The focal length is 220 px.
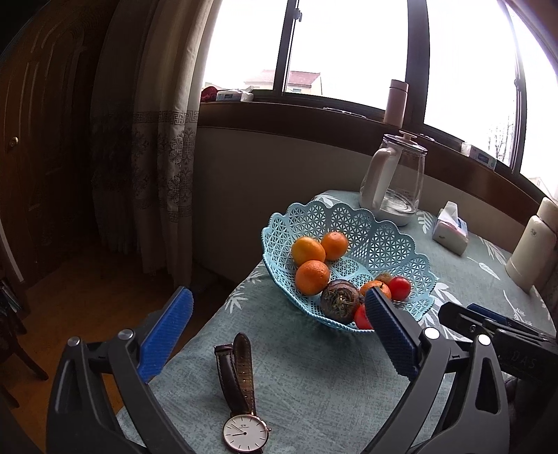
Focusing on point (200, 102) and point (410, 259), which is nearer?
point (410, 259)

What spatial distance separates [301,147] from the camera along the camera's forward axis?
689 millimetres

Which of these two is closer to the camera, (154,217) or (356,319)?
(356,319)

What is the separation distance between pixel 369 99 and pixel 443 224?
0.567m

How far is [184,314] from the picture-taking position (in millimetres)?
99

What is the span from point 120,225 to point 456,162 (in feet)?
5.455

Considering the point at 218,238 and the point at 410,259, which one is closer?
the point at 410,259

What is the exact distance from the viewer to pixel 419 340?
0.202 feet

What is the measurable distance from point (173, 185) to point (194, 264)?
534mm

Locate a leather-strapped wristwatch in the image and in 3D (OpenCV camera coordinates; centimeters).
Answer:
(242, 412), at (-2.5, 13.0, 11.0)

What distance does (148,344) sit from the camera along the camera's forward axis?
0.062m

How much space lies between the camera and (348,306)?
181 millimetres

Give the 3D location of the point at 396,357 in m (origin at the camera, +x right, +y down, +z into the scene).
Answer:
(0.050, 0.054, 0.069)

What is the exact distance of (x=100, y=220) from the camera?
1047 mm

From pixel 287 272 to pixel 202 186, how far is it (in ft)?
2.621

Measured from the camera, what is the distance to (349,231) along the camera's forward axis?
0.319 metres

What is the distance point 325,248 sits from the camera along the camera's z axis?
0.280 m

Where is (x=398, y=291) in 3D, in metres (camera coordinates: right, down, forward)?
(0.139, 0.071, 0.212)
